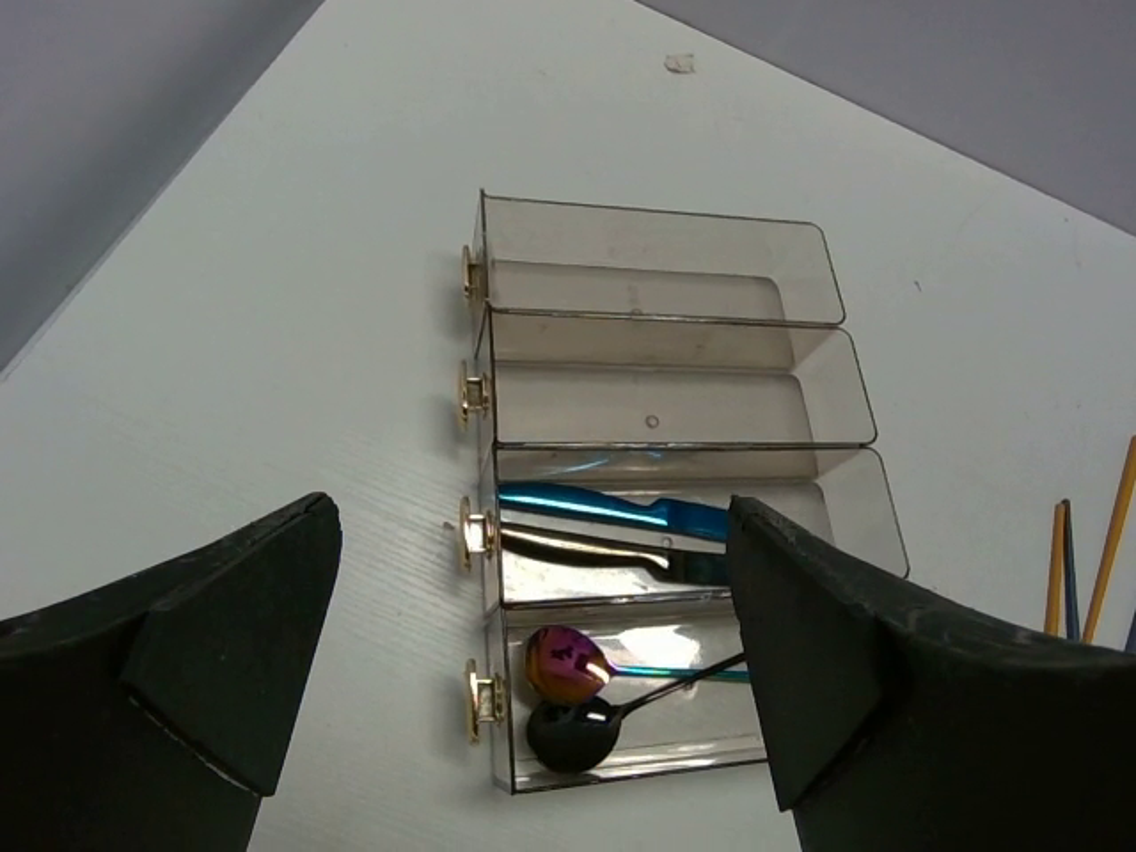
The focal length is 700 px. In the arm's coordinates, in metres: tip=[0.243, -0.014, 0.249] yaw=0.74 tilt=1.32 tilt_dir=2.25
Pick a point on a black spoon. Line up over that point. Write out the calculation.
Black spoon: at (570, 737)
Spot straight below the gripper: (435, 653)
Error right in the image ≈ 0.067 m
Error up in the image ≈ -0.041 m
Image right, in the arm's axes = (cos(yaw), sin(yaw)) = (cos(0.74), sin(0.74)) = (0.738, 0.674)
Image up, in the arm's axes = (-sin(yaw), cos(yaw)) = (-0.674, 0.738)
Move = error right × image right + error up × image up = 0.067 × (0.738, 0.674) + (-0.041) × (-0.674, 0.738) = (0.077, 0.015) m
New position = tip + move = (0.243, -0.014) + (0.077, 0.015) = (0.320, 0.001) m
Distance to move = √(0.077² + 0.015²) = 0.078 m
Lined up to begin with (within 0.02 m)? 0.078 ≥ 0.02, so no
